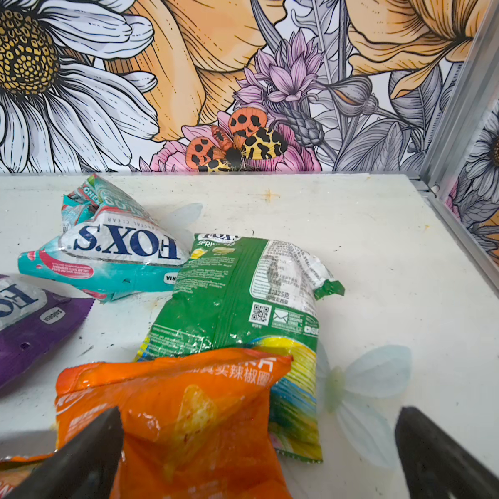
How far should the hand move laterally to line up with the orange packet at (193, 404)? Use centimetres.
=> Left: 2.6cm.
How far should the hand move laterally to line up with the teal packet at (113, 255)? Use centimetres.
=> Left: 10.4cm.
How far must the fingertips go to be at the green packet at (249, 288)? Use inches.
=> 3.6in.
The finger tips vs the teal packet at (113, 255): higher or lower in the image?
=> Lower.
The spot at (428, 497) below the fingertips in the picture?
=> Yes.
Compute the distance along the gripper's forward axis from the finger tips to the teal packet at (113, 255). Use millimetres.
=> 125mm.
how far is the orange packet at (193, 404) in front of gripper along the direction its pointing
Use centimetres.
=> 1.8cm.
